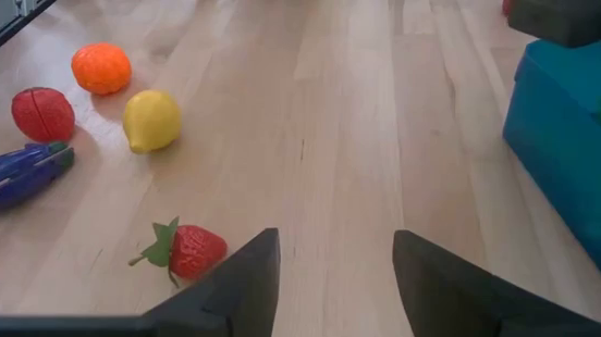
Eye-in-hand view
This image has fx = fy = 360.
Input: In the image, should the strawberry seen at [188, 249] move up or down to reach the lemon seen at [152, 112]?
Output: up
Input: which way from the gripper is the lemon in the image, left or right?
Output: left
Input: Quick one: left or right to line the gripper up with the strawberry seen at [188, 249]?
Output: left
